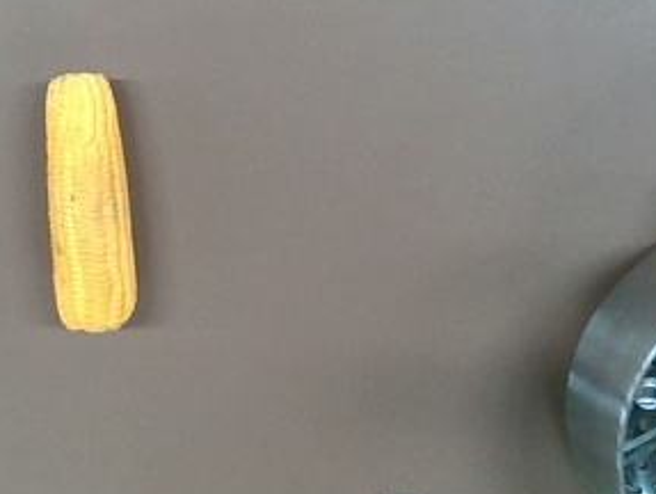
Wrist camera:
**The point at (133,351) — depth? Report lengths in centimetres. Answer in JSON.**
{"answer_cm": 56.5}

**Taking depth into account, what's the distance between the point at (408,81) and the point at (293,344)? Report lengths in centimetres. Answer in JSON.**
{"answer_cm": 18.0}

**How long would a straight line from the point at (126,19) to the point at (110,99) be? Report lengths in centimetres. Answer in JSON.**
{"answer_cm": 5.4}

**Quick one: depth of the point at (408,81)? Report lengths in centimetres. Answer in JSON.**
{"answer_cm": 54.9}

